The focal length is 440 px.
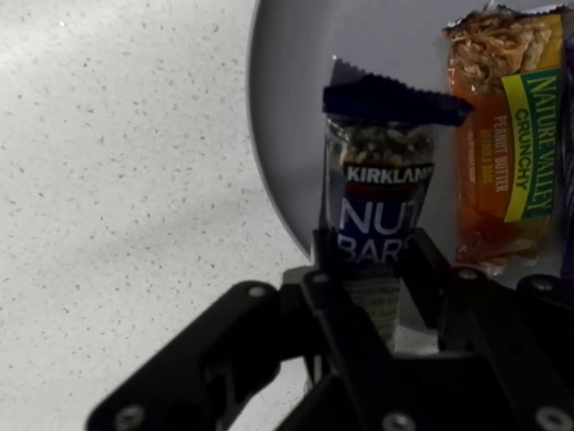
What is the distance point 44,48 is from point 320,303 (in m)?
0.209

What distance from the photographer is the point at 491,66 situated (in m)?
0.180

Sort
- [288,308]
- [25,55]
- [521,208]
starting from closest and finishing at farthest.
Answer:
1. [288,308]
2. [521,208]
3. [25,55]

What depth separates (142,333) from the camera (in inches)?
11.09

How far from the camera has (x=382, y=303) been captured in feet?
0.516

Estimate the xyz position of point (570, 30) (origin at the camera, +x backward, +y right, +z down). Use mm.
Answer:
(-177, 116, -76)

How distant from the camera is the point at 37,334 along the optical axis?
11.40 inches

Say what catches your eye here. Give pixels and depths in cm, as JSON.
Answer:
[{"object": "plate", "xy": [289, 108], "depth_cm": 21.9}]

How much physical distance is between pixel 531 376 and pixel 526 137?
0.458 feet

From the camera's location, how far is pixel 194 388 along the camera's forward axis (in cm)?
8.6

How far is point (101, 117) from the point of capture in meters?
0.237

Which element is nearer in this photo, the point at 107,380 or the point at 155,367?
the point at 155,367

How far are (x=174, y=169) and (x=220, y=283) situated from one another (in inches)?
2.88

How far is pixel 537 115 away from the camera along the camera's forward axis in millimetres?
185

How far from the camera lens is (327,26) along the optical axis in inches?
8.22

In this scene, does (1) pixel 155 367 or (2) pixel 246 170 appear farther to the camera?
(2) pixel 246 170

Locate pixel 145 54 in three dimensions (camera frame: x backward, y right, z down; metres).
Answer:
(-0.224, -0.073, -0.083)

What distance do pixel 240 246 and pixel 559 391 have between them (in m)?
0.195
